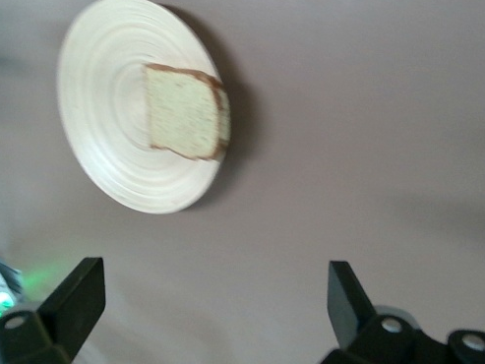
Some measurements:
Prompt: If someone looks at this photo as it is, which side, left or right, should they search for the plate at pixel column 122, row 33?
A) right
B) left
Response: B

Prompt: Which direction, right or left, would you tug the plate at pixel column 122, row 33 to get it nearer the middle of the image?
A) right
B) left
Response: A

